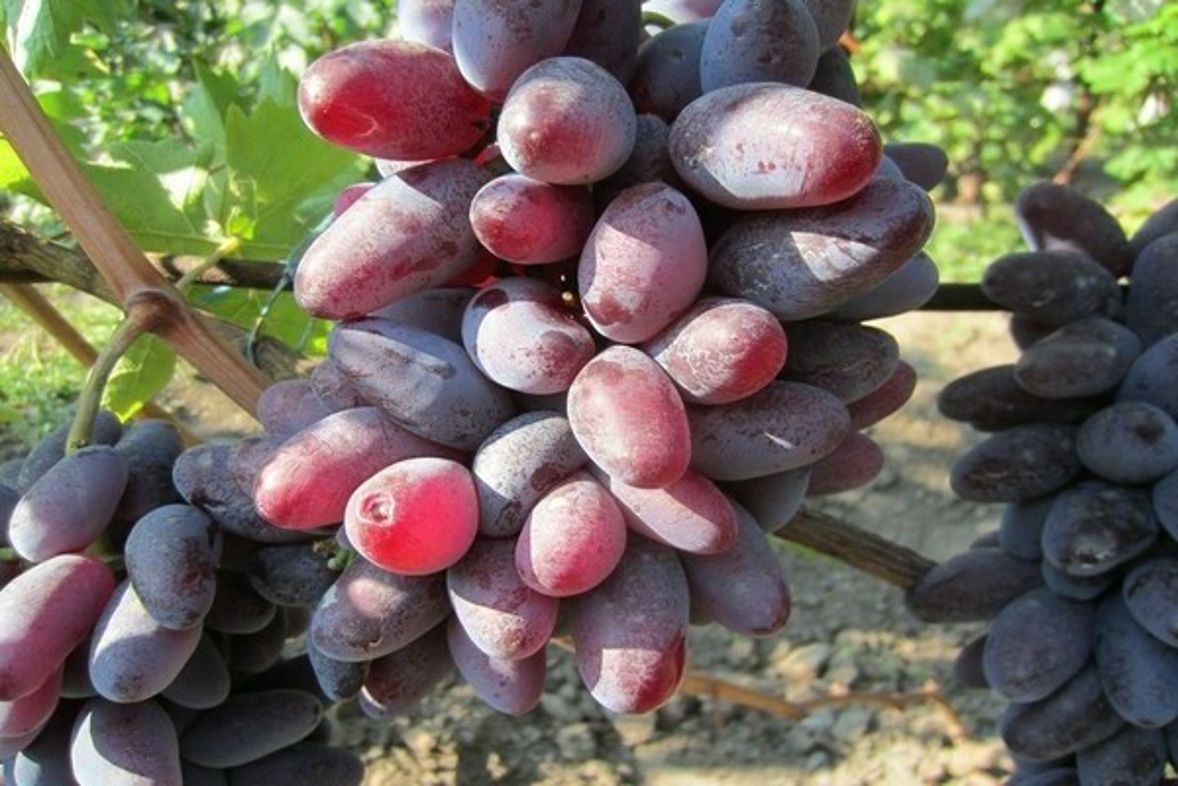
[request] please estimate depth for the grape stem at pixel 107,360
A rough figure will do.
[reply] About 37 centimetres from the camera.
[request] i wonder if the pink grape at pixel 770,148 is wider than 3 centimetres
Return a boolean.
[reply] False
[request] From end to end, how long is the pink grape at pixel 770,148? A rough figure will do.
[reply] close to 3 centimetres
